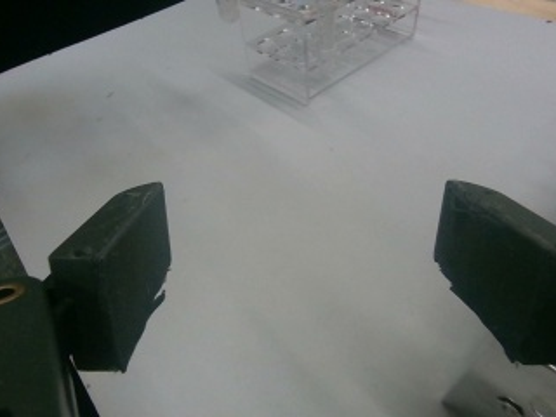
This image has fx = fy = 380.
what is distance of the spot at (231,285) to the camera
0.216 m

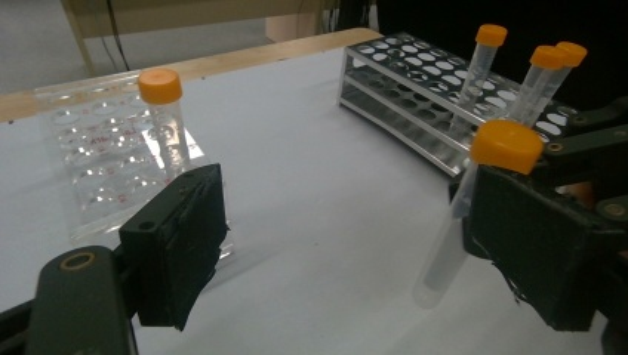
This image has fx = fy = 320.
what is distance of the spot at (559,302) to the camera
0.066 m

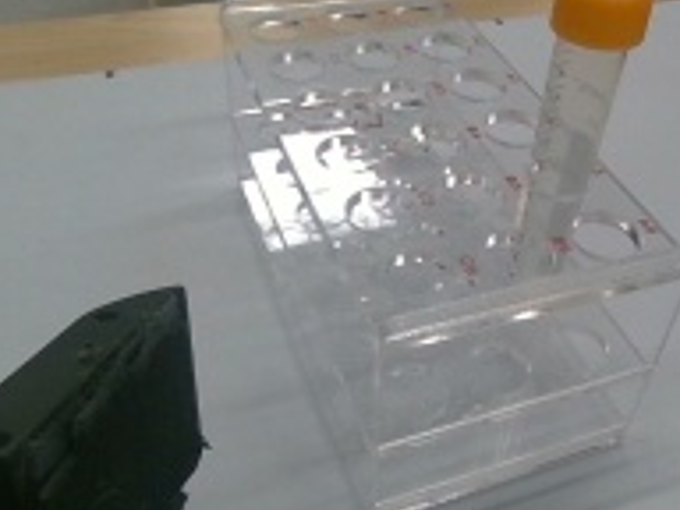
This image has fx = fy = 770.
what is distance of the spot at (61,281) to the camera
0.270 m

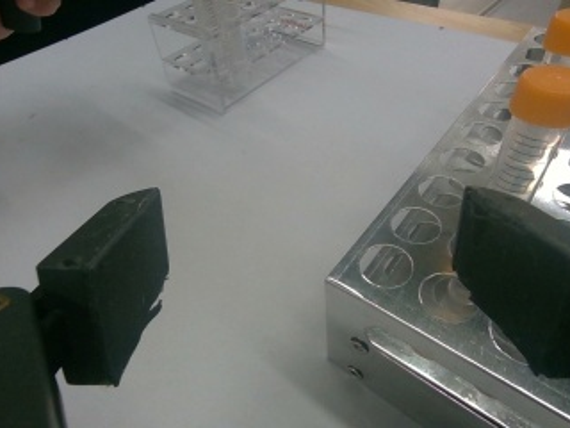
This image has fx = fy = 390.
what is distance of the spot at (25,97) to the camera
0.410 m

